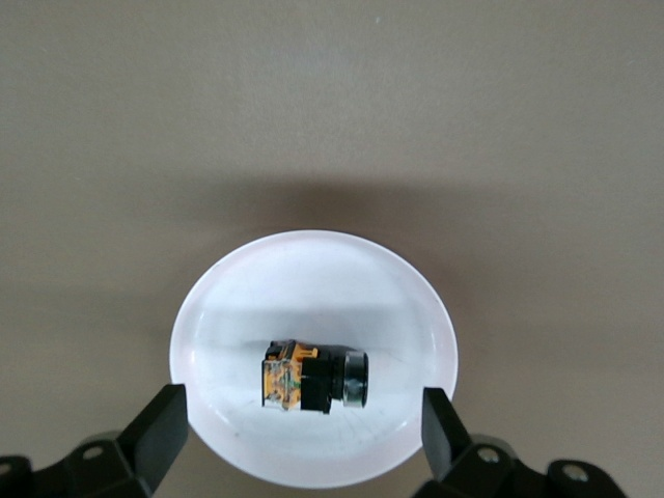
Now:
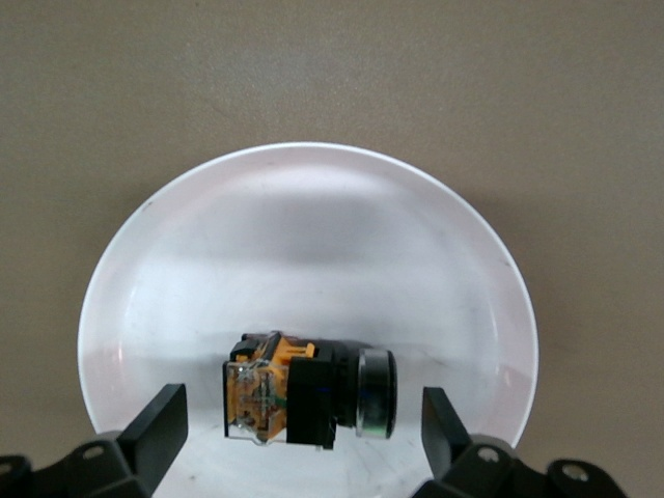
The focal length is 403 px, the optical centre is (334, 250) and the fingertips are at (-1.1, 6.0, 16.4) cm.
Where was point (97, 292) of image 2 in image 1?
[182, 317]
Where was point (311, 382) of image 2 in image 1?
[316, 373]
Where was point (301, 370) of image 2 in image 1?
[309, 366]
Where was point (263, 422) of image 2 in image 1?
[285, 397]
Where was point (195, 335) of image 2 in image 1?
[239, 342]
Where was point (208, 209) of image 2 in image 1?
[250, 265]
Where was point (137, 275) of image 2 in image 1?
[204, 305]
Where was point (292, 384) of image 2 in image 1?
[304, 374]
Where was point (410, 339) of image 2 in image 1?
[379, 345]
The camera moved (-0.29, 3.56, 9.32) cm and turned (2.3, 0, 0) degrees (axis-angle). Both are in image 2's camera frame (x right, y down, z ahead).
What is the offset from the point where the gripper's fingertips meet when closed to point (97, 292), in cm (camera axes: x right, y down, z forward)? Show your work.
Same point in image 1: (182, 317)
Lens distortion: small
Without the rotation = (182, 317) rotated by (-2.3, 0, 0) degrees = (181, 334)
Parallax in x = 181 - 97 = 84 px
Pixels from centre = 181 - 334 = -153 px
Depth = (focal length * move right - pixels from centre * move ahead) / parallax = (403 * (-0.29) - (-153) * 9.32) / 84 = (-116.87 - (-1425.96)) / 84 = 1309.09 / 84 = 15.6 cm
Right of the camera = (x - centre x) * depth / focal length = (97 - 334) * 15.6 / 403 = -9.2 cm
Down from the camera = (y - centre y) * depth / focal length = (292 - 250) * 15.6 / 403 = 1.6 cm
Offset = (right, down, depth) - fingertips = (-9.2, 1.6, 15.6) - (-1.1, 6.0, 16.4) = (-8.1, -4.4, -0.8) cm
If I closed now, would that point be between the fingertips? no
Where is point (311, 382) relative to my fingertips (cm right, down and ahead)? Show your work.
Same point in image 1: (316, 373)
Lens distortion: small
Without the rotation = (316, 373) rotated by (-2.3, 0, 0) degrees = (316, 391)
Parallax in y = 391 - 382 = 9 px, too small to triangulate
Depth by eye ≈ 15.3 cm
Right of the camera = (x - centre x) * depth / focal length = (311 - 334) * 15.3 / 403 = -0.9 cm
Down from the camera = (y - centre y) * depth / focal length = (382 - 250) * 15.3 / 403 = 5.0 cm
Offset = (right, down, depth) - fingertips = (-0.9, 5.0, 15.3) - (-1.1, 6.0, 16.4) = (0.2, -1.0, -1.1) cm
If I closed now, would that point be between the fingertips? maybe
